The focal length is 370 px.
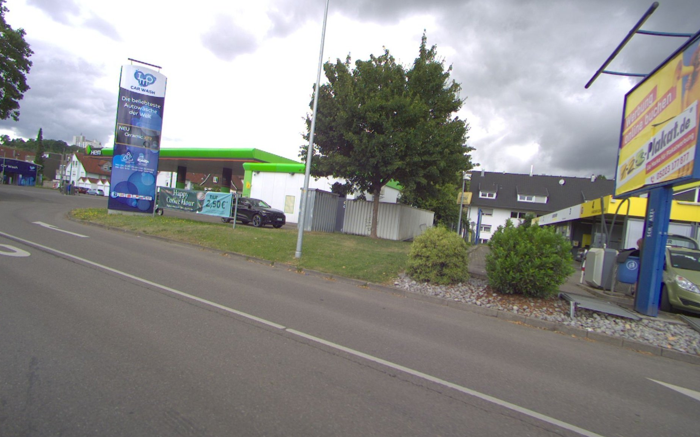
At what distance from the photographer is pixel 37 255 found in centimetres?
831

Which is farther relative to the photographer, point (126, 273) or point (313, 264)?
point (313, 264)

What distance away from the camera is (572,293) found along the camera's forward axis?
8.74m

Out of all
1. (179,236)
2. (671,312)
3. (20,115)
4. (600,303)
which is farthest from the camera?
(20,115)

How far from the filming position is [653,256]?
24.4 ft

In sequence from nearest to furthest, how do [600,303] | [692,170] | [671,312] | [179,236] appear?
1. [692,170]
2. [600,303]
3. [671,312]
4. [179,236]

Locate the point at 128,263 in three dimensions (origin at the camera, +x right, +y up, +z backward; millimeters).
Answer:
(-5164, -1007, -8588)

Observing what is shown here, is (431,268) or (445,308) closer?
(445,308)

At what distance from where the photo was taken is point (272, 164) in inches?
1103

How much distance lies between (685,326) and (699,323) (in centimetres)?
35

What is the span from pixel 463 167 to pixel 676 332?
29.4 ft

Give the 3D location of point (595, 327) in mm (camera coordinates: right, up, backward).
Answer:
(4512, -1929, -6810)

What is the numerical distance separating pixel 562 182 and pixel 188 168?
5717 cm

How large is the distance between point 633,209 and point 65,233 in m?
22.8

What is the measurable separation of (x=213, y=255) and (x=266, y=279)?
11.8 ft

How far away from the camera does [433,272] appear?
29.7 ft

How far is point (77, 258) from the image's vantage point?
27.9ft

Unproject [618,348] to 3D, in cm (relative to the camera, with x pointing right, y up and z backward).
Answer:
(448, -209, -619)

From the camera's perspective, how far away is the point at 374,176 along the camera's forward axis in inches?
610

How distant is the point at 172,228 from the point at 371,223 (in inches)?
375

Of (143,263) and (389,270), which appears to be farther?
(389,270)

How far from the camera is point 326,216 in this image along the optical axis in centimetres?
1935

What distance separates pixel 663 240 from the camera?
7.36 meters
